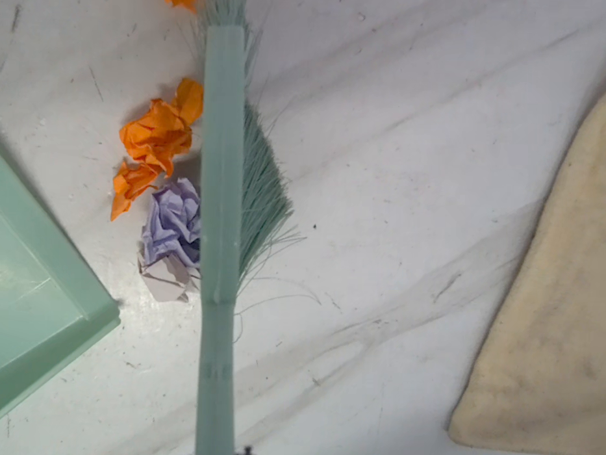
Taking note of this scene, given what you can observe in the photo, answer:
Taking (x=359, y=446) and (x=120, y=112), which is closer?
(x=120, y=112)

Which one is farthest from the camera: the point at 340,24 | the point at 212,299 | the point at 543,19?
the point at 543,19

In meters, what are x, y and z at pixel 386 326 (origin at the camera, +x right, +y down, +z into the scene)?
(0.043, 0.052, 0.262)

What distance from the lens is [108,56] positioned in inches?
6.90

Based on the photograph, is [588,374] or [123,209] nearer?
[123,209]

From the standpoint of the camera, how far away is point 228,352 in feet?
0.30

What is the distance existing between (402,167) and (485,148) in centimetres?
4.5

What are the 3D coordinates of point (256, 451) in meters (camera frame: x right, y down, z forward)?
(-0.029, 0.124, 0.259)

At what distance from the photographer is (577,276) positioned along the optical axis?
0.28 metres

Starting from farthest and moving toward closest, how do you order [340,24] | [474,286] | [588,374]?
[588,374] > [474,286] > [340,24]

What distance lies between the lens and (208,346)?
0.09m

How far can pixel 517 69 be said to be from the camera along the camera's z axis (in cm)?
24.3

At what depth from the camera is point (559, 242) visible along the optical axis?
27.4 centimetres

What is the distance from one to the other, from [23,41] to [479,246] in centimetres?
24.7

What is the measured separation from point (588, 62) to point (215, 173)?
0.759ft

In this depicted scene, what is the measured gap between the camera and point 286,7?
0.643 feet

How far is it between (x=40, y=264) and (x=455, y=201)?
214 millimetres

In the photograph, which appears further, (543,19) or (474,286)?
(474,286)

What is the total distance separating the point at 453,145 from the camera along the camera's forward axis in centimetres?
24.3

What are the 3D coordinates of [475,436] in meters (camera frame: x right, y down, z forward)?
(0.100, 0.119, 0.296)

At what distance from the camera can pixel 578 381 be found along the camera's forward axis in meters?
0.31

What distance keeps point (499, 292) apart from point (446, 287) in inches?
1.34

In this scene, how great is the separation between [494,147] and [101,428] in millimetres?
250
